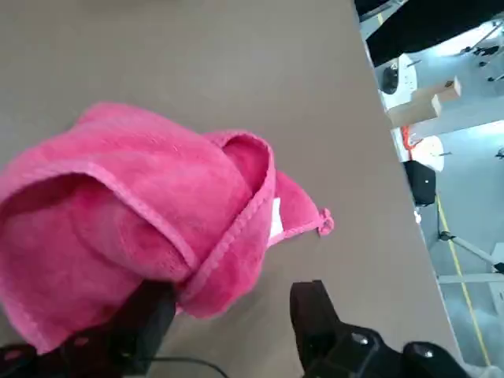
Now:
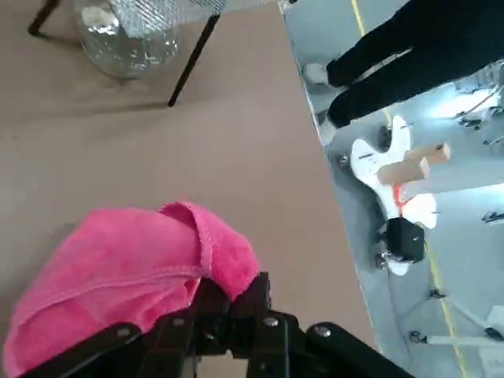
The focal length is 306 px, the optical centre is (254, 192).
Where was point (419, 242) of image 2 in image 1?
[431, 185]
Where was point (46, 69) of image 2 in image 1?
out of view
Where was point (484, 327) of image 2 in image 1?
[493, 264]
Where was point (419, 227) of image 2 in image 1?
[431, 170]
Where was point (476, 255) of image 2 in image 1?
[482, 195]
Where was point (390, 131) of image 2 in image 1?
[396, 70]
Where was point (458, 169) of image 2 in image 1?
[471, 105]
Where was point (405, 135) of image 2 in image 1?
[412, 73]
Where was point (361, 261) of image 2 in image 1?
hidden
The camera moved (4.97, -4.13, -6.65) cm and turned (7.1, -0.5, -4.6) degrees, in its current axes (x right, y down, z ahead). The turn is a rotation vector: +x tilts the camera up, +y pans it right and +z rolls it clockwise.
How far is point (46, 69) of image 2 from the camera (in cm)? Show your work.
Match in image 1: out of view, so can't triangulate
Depth by eye ≈ 22.9 cm
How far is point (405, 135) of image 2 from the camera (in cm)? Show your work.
Match in image 1: (412, 73)
Lens distortion: small
Corrected for the turn = (412, 73) rotated by (-7.1, 0.5, 4.6) degrees = (417, 127)
Disparity in x = 417 - 405 = 12 px
Pixels from centre = 417 - 254 = 163 px
Depth = (focal length * move right - pixels from centre * move ahead) / disparity = (306 * 4.97 - 163 * (-6.65)) / 12 = (1520.82 - (-1083.95)) / 12 = 2604.77 / 12 = 217.1 cm
